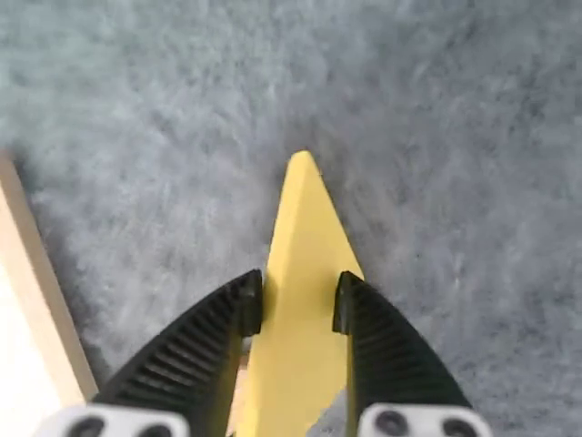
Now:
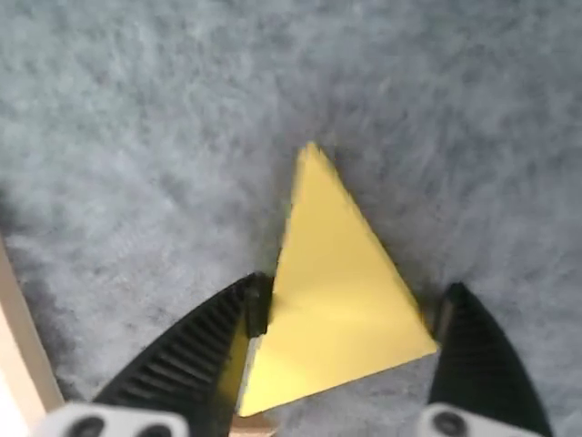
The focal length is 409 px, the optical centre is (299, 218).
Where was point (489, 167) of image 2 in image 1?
[415, 51]
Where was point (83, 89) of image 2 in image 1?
[85, 51]
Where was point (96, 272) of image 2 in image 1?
[109, 224]
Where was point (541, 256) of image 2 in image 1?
[486, 126]
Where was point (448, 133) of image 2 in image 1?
[374, 27]
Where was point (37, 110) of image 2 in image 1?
[51, 77]
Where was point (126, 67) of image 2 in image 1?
[116, 26]
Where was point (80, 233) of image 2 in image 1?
[92, 186]
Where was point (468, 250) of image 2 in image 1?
[422, 134]
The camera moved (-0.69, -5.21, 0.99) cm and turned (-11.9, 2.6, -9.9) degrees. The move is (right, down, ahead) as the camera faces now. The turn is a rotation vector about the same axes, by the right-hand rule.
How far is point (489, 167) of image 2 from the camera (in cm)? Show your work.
Match in image 1: (415, 51)
Lens distortion: small
Without the rotation = (415, 51) rotated by (11.9, -2.6, 9.9) degrees = (444, -31)
Parallax in y = -31 - 167 = -198 px
Pixels from centre = -31 - 218 = -249 px
Depth = (focal length * move down - pixels from centre * move ahead) / parallax = (409 * (-5.21) - (-249) * 0.99) / (-198) = (-2130.89 - (-246.51)) / (-198) = -1884.38 / (-198) = 9.5 cm
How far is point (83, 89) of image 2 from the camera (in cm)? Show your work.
Match in image 1: (85, 51)
Lens distortion: small
Without the rotation = (85, 51) rotated by (11.9, -2.6, 9.9) degrees = (76, -109)
Parallax in y = -109 - 89 = -198 px
Pixels from centre = -109 - 218 = -327 px
Depth = (focal length * move down - pixels from centre * move ahead) / parallax = (409 * (-5.21) - (-327) * 0.99) / (-198) = (-2130.89 - (-323.73)) / (-198) = -1807.16 / (-198) = 9.1 cm
